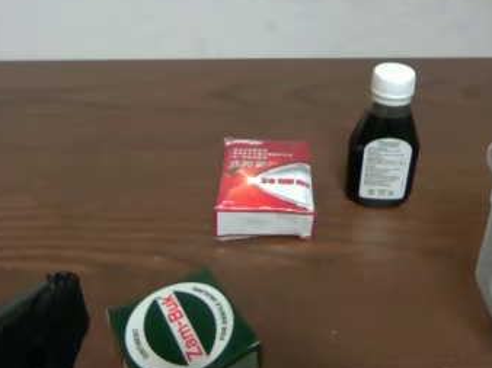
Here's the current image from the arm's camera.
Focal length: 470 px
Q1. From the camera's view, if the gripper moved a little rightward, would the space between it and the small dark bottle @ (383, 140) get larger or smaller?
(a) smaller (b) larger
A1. a

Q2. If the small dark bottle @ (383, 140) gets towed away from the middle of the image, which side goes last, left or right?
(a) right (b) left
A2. b

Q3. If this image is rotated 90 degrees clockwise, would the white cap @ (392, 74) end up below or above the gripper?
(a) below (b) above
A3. a

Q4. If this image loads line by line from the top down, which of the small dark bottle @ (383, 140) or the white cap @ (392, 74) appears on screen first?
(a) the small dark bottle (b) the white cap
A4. b

